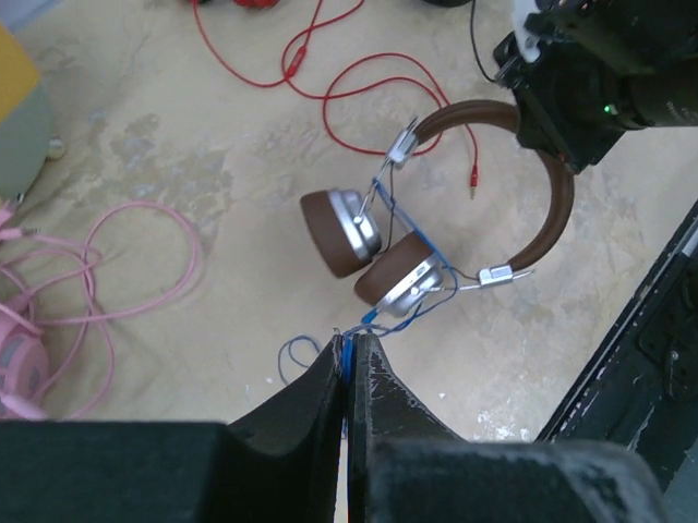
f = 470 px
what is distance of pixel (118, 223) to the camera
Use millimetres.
485
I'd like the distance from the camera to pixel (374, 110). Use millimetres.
535
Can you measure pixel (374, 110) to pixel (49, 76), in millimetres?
354
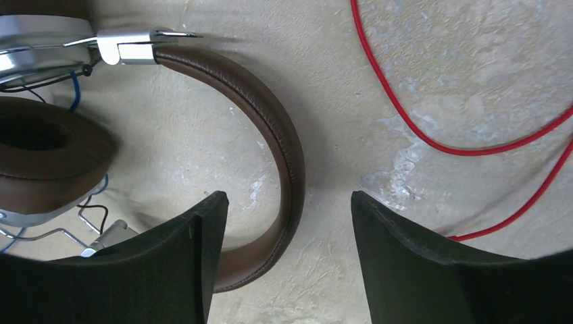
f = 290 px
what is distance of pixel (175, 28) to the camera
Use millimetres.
167
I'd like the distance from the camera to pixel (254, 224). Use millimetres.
200
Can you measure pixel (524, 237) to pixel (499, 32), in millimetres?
119
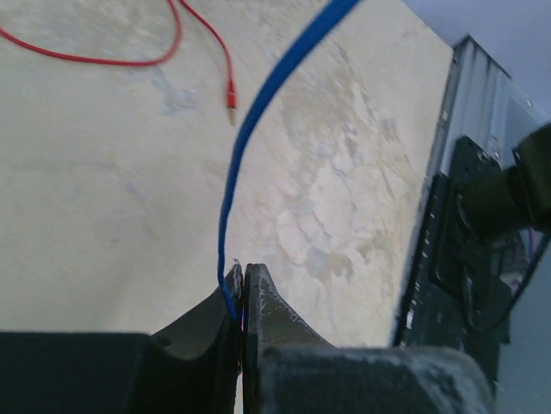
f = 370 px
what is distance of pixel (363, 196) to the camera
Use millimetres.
348
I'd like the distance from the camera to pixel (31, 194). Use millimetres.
218
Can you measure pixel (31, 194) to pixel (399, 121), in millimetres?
355
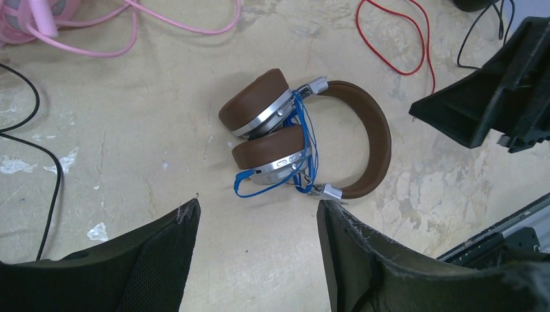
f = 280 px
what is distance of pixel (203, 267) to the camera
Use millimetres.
286
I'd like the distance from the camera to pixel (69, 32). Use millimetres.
271
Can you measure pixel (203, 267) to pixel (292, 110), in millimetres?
185
